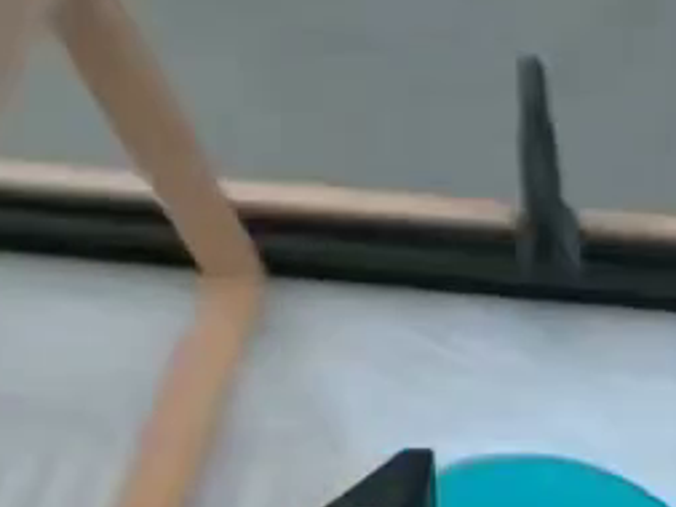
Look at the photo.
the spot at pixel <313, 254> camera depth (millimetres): 336
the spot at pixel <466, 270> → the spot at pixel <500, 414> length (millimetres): 60
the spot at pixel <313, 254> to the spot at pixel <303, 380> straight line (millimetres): 50
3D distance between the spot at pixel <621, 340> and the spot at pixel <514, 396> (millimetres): 44
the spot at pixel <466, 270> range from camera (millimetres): 321
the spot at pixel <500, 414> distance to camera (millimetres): 287
